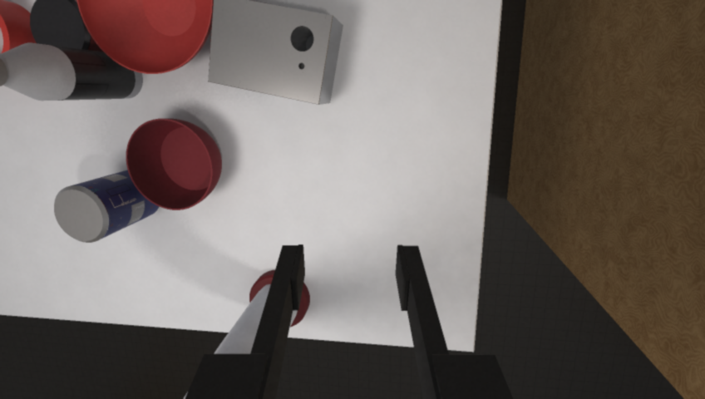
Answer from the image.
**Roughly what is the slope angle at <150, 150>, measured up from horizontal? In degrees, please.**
70°.

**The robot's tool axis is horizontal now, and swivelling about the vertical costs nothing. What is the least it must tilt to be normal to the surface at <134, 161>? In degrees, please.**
5°.

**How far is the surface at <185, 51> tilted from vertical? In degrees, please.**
50°.

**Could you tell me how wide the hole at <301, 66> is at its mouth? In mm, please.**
7 mm.

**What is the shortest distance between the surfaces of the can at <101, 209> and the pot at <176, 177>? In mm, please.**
10 mm.

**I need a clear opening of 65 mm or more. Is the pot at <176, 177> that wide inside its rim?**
Yep.

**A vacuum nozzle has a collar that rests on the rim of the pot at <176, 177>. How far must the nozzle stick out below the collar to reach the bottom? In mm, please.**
50 mm.

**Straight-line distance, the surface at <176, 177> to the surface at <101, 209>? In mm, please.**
110 mm.

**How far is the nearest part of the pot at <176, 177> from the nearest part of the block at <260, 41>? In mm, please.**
64 mm.

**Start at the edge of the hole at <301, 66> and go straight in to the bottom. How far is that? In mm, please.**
10 mm.

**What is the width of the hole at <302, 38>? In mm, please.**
26 mm.

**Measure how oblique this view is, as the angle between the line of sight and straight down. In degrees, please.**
18°.

